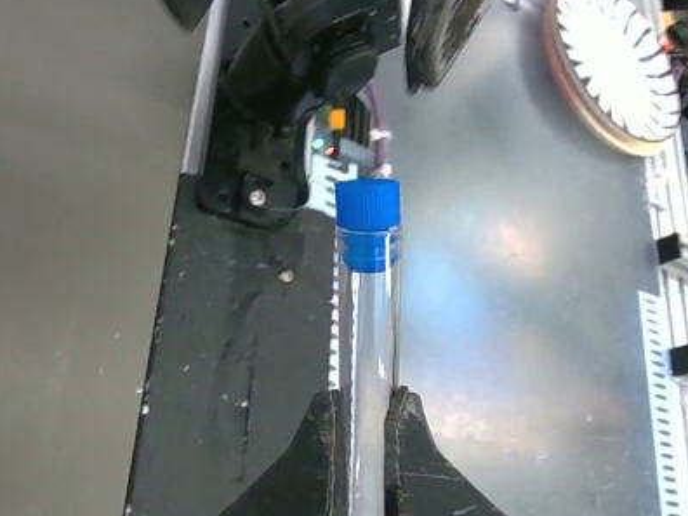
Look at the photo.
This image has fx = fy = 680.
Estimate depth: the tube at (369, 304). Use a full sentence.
The tube at (369, 304) is at a depth of 13 cm.

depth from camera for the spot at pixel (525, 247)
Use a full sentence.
From the viewpoint of this photo, the spot at pixel (525, 247) is 60 cm away.

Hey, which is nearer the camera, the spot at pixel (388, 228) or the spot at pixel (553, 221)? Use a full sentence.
Between the spot at pixel (388, 228) and the spot at pixel (553, 221), the one closer to the camera is the spot at pixel (388, 228).

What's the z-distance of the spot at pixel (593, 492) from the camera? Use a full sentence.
In camera coordinates, the spot at pixel (593, 492) has a depth of 54 cm.

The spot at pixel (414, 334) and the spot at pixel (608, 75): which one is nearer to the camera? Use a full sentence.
Comparing the spot at pixel (414, 334) and the spot at pixel (608, 75), the smaller distance from the camera belongs to the spot at pixel (414, 334).

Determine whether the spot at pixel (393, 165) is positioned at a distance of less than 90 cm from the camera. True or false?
true

